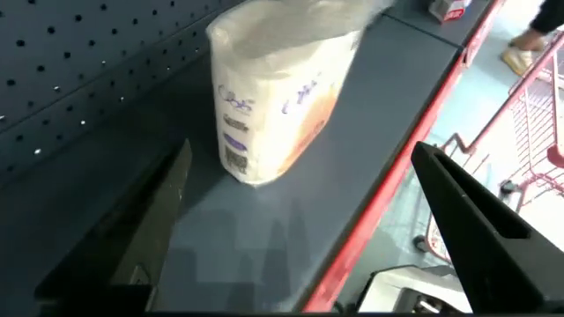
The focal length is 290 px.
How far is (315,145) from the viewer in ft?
1.090

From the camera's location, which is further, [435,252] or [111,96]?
[435,252]

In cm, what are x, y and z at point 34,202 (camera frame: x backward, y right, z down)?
(-28.4, -24.3, 3.7)

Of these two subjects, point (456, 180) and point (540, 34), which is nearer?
point (456, 180)

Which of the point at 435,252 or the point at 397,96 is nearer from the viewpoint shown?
the point at 397,96

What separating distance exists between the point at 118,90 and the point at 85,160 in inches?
3.47

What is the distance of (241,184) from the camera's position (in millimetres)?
306

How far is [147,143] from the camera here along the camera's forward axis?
329mm

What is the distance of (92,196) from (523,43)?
2.636 meters

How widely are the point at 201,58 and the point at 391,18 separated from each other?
12.98 inches

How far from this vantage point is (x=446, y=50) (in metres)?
0.442

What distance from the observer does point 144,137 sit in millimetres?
333

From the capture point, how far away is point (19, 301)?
0.239 m

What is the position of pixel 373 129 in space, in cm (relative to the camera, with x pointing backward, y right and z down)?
(-34.7, 11.1, -4.1)

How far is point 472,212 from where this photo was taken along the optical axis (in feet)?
0.284

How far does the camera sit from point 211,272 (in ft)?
0.840

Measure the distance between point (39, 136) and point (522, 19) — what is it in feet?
10.489

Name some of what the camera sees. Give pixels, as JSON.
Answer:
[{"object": "red cart", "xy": [529, 105]}]
